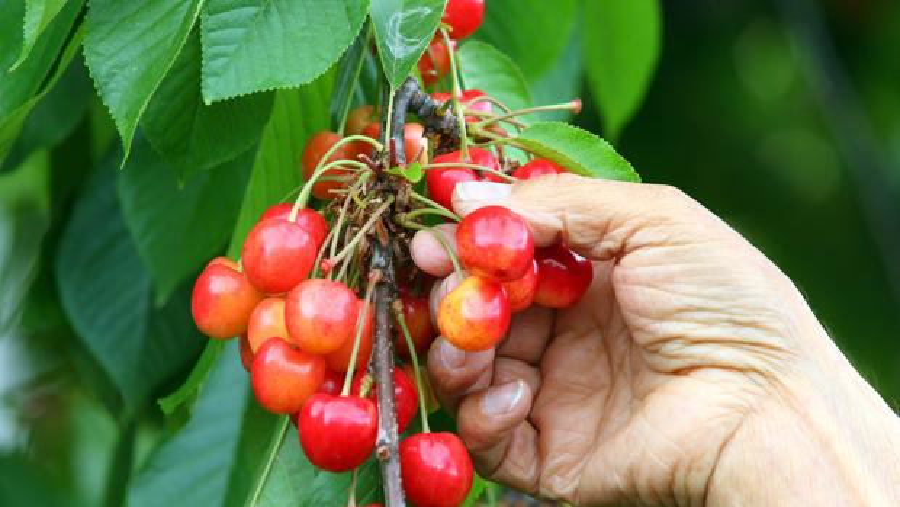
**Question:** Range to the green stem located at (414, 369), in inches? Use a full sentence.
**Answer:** The green stem located at (414, 369) lies at roughly 20.8 inches from the camera.

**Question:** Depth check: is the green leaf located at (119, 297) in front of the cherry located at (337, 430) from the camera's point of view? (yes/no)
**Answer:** no

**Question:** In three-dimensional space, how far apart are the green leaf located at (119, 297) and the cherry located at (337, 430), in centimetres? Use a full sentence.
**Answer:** The segment joining the green leaf located at (119, 297) and the cherry located at (337, 430) has a length of 25.0 centimetres.

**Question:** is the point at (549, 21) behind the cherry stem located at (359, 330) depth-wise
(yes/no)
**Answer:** yes

